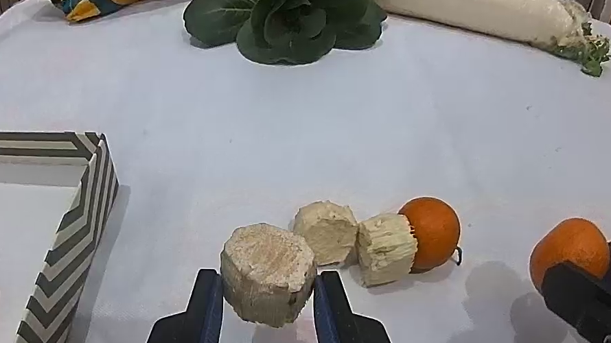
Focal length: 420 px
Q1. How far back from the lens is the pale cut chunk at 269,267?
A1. about 11.4 centimeters

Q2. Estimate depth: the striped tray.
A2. about 13.4 centimeters

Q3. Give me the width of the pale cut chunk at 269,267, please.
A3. about 2.6 centimeters

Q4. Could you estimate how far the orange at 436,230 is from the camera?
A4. about 16.5 centimeters

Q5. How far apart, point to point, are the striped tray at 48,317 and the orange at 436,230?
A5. about 15.6 centimeters

